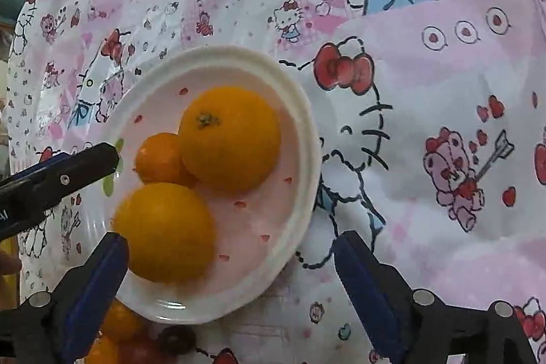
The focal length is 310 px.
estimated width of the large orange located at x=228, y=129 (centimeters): 5.8
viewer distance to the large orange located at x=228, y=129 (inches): 6.5
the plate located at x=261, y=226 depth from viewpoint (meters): 0.183
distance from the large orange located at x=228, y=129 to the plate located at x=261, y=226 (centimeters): 6.3
